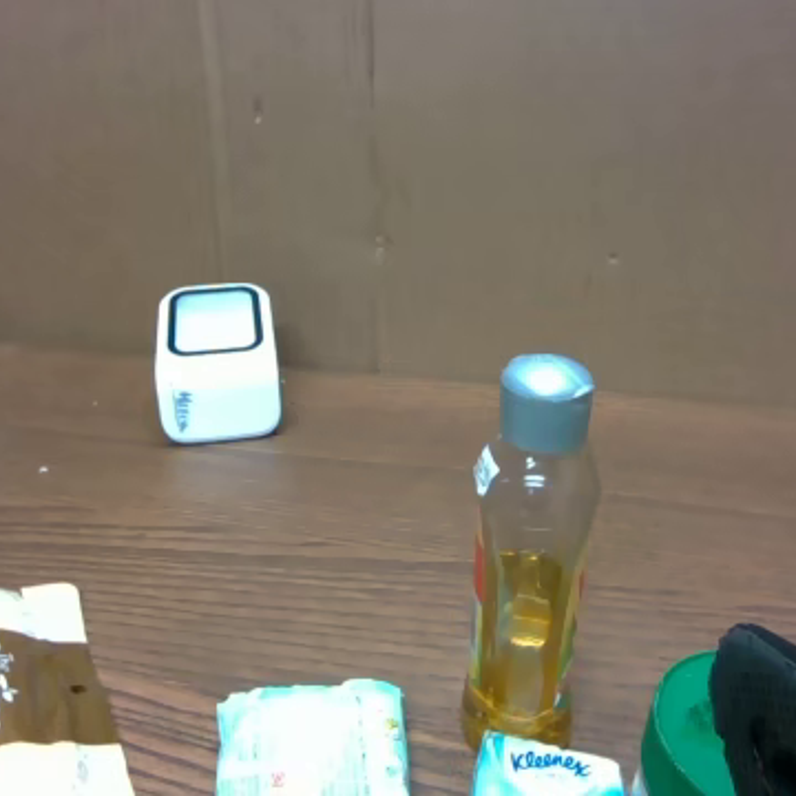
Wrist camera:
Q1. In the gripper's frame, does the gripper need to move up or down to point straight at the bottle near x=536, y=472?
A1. Down.

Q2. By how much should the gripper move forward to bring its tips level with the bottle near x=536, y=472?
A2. 137 mm.

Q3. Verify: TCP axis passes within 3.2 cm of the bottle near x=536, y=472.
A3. No.

